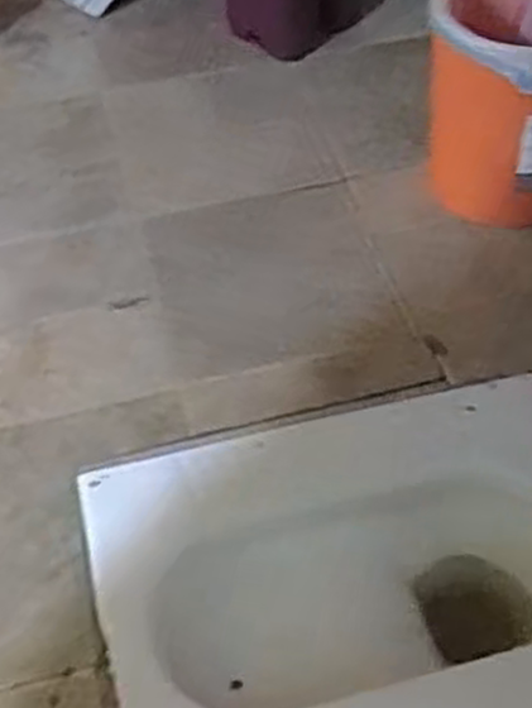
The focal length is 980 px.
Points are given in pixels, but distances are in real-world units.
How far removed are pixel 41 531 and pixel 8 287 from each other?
362mm

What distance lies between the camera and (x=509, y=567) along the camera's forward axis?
3.515 ft

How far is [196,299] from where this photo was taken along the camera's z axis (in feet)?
4.060

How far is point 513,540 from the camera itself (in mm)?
1062

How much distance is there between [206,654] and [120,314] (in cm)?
41.5

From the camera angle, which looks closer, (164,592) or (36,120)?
(164,592)

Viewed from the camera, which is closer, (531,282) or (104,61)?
(531,282)

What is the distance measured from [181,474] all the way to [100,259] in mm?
345

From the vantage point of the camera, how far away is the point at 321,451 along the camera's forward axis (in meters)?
1.071

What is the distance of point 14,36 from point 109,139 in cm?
30.3

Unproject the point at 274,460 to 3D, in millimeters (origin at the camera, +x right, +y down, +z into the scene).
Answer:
(10, 115, 1071)

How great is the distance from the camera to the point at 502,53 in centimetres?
104.7

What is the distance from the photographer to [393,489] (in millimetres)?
1075

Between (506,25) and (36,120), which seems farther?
(36,120)

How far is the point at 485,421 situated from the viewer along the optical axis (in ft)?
3.572

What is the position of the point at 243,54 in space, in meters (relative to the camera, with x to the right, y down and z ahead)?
(-0.037, -0.482, 1.561)

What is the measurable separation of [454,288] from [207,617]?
1.663ft

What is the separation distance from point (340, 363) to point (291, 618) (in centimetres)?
29.2

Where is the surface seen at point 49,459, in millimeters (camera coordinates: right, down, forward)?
(-235, 114, 1087)

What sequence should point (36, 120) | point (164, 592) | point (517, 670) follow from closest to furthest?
point (517, 670) < point (164, 592) < point (36, 120)

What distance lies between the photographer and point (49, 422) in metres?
1.121

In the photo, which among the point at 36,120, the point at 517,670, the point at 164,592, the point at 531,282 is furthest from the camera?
the point at 36,120

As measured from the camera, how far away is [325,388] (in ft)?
3.722
